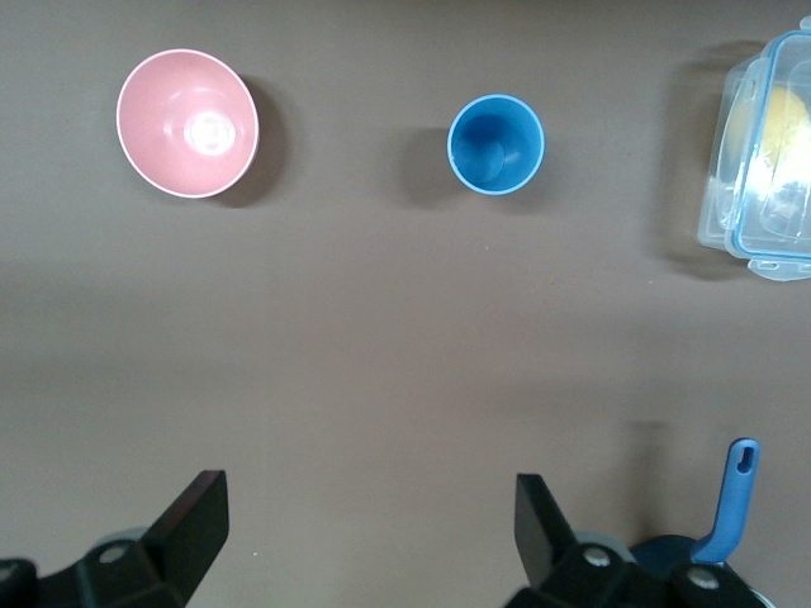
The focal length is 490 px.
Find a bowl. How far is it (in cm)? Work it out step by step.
Pixel: (186, 120)
Edge pixels: (187, 50), (187, 196)
Size in pixels = 196 - 50 = 146 px
True size ≈ 13.6 cm
Distance = focal length · true size / size in pixels = 490 · 13.6 / 146 = 45.6 cm
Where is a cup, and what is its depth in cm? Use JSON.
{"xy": [497, 139], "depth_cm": 50.5}
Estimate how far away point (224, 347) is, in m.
0.561
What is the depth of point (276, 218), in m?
0.533
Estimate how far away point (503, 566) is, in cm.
61.8
